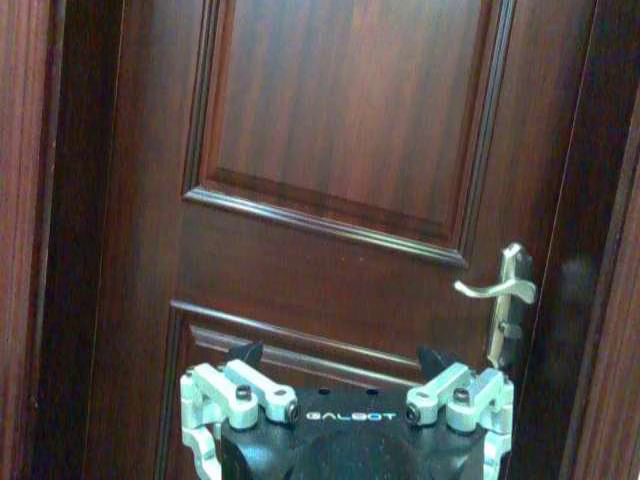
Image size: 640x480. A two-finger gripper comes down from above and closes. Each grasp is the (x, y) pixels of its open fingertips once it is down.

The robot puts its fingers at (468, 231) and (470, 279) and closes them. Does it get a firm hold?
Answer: No

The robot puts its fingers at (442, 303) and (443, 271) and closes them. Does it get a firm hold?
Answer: No

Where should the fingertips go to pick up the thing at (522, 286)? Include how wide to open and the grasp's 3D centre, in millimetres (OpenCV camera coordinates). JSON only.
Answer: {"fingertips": [[483, 302], [486, 271]], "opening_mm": 34, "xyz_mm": [237, 47, 480]}

